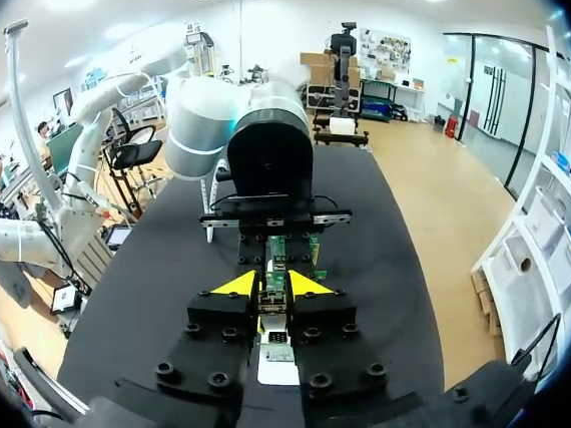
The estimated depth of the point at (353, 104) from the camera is 114 inches.
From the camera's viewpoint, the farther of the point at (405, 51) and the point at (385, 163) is the point at (405, 51).
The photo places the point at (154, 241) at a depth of 17 inches.
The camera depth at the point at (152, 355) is 9 inches.
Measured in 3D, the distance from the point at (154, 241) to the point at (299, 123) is 17 inches.
